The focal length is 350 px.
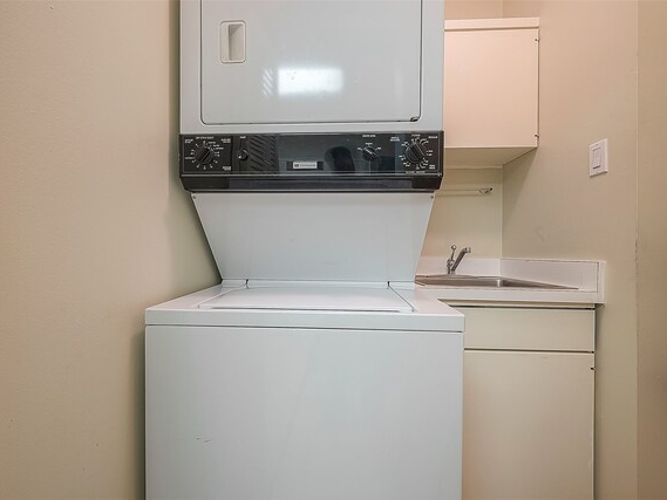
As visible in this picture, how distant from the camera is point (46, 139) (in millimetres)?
583

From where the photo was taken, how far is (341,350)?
2.56 ft

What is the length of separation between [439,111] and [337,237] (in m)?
0.51

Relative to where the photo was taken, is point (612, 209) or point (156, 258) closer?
point (156, 258)

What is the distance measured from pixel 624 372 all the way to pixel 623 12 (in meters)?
1.14

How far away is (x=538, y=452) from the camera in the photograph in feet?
4.08

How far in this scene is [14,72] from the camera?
53cm

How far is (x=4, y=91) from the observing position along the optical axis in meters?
0.51

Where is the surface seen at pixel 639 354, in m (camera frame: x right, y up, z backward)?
(0.92, -0.31, -1.07)

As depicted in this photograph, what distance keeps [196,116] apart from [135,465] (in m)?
0.97

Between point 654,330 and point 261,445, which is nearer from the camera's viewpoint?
point 261,445

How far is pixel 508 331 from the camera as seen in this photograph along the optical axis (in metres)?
1.27

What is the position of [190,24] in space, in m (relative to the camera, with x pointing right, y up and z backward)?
(-0.44, 0.70, -1.07)

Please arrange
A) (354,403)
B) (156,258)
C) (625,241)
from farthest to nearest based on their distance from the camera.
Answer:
(625,241)
(156,258)
(354,403)

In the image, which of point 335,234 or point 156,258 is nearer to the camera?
point 156,258

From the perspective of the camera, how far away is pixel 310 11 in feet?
3.48

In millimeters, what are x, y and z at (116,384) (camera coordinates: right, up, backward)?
(-489, -303, -772)

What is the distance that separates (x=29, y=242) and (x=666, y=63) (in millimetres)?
1680

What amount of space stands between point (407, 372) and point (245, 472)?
0.44 metres

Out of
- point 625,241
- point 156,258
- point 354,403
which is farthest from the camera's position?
point 625,241

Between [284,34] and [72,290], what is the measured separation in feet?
3.00

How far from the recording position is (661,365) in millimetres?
1079

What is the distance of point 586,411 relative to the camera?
4.06ft
